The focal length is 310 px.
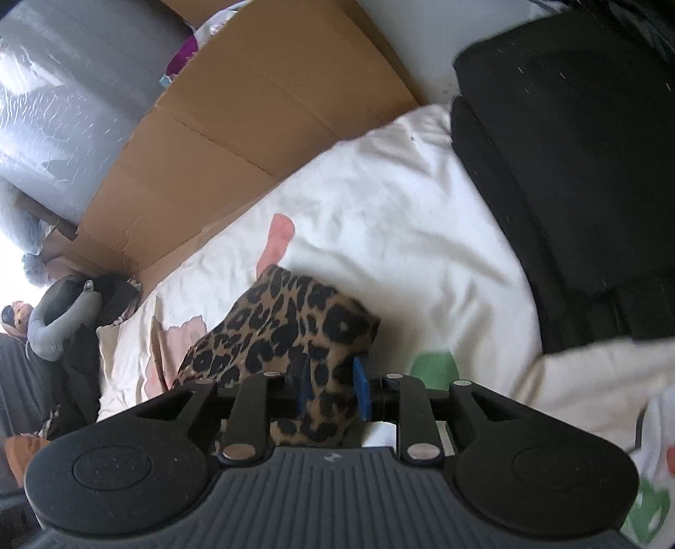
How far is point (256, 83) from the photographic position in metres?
0.27

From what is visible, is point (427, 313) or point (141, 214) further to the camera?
point (141, 214)

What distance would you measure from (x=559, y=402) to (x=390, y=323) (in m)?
0.12

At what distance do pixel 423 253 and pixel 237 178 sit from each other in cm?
31.7

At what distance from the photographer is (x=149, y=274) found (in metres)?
0.66

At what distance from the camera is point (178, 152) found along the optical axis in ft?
1.22

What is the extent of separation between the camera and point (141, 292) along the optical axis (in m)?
0.65

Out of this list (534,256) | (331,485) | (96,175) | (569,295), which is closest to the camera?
(331,485)

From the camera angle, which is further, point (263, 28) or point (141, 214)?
point (141, 214)

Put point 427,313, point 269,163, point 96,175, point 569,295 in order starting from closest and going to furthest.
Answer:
point 569,295 < point 427,313 < point 269,163 < point 96,175

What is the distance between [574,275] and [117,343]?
0.74 metres

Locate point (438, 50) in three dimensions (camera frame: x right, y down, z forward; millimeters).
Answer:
(109, -242, 246)

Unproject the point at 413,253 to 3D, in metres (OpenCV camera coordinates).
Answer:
(0.058, -0.021, 0.221)

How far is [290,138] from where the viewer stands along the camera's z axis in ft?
1.16

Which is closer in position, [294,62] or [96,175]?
[294,62]

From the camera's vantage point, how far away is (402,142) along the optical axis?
0.906 ft

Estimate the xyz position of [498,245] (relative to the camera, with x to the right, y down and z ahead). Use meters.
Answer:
(0.103, -0.023, 0.176)

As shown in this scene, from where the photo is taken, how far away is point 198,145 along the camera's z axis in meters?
0.36

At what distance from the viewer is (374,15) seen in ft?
0.72

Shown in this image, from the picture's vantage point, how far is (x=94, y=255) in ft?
2.04

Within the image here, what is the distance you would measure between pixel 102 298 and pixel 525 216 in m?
0.85

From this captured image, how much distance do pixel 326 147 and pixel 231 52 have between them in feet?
0.56

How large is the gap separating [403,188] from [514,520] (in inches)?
9.71
